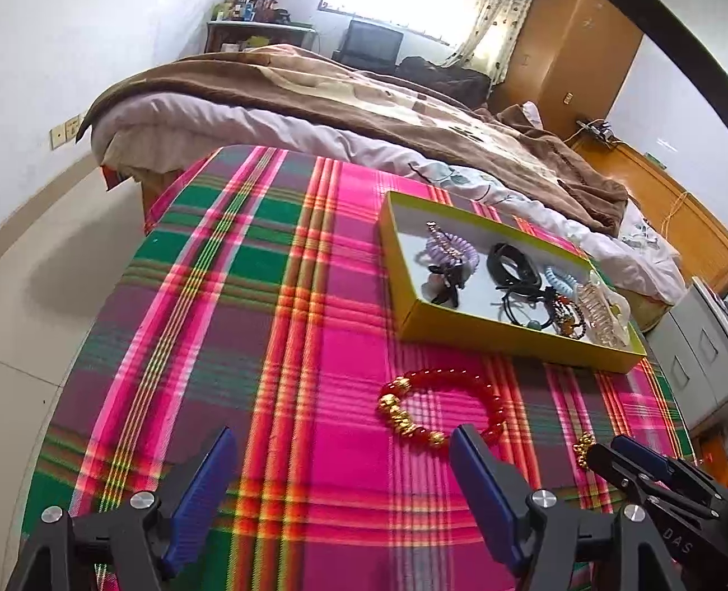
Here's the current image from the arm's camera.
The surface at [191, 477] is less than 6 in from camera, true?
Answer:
yes
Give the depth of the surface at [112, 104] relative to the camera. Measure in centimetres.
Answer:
around 51.0 cm
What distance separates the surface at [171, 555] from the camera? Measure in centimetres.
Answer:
around 5.2 cm
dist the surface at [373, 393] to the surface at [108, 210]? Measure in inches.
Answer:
around 50.3 in
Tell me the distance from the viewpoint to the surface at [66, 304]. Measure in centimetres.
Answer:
around 67.4 cm
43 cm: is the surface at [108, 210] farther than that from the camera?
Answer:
yes
